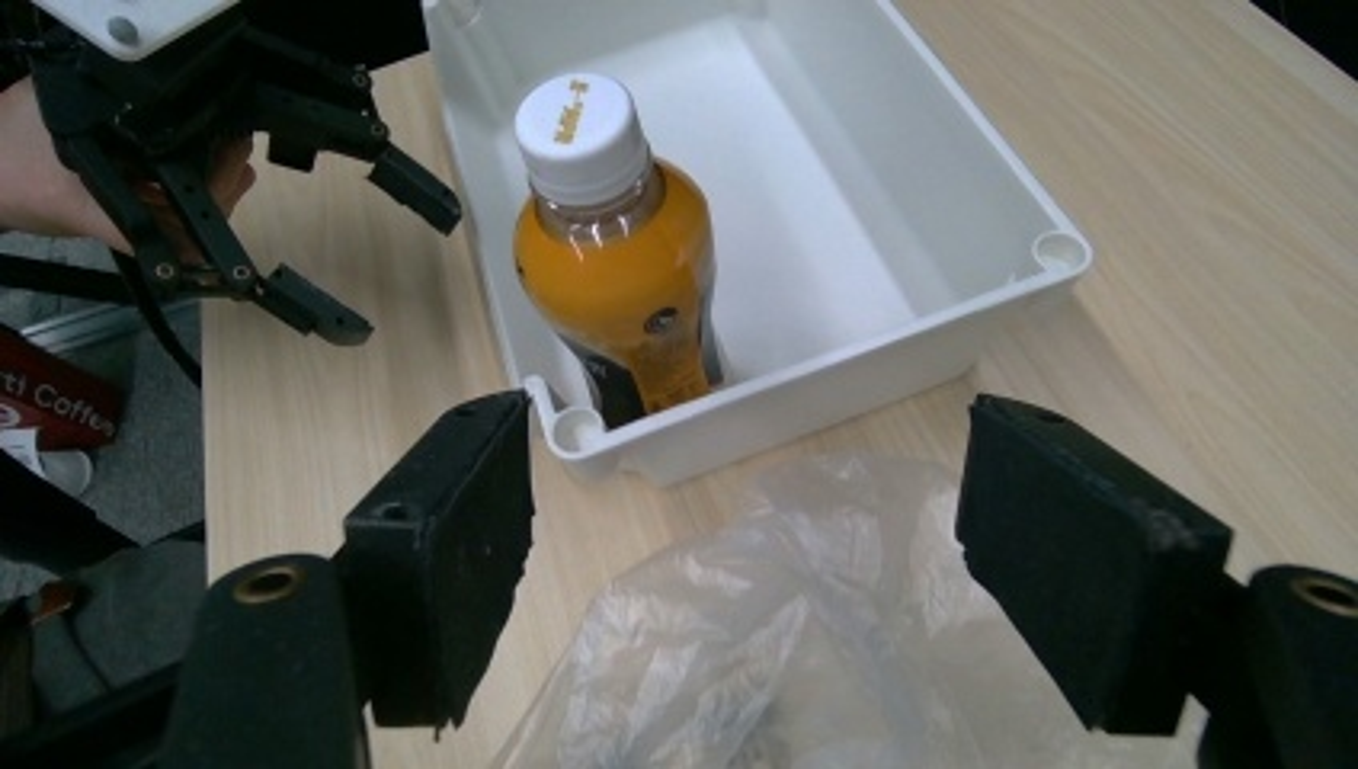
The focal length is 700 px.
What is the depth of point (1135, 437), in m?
0.285
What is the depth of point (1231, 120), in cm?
35.4
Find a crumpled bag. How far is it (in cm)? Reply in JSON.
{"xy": [770, 658], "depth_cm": 20.3}
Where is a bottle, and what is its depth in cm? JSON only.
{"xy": [619, 273], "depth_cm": 18.6}
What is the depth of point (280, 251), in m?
0.391
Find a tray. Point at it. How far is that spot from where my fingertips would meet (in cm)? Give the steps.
Where the fingertips would meet: at (733, 425), depth ≈ 11.2 cm
Tray: at (962, 206), depth ≈ 29.2 cm
Ahead = object depth − fingertip depth = 29.2 − 11.2 = 18.0 cm
Right of the fingertips ≈ 11.1 cm
Down from the fingertips ≈ -8.1 cm
Total distance = √(ahead² + right² + down²) = √(18.0² + 11.1² + (-8.1)²) = 22.6 cm
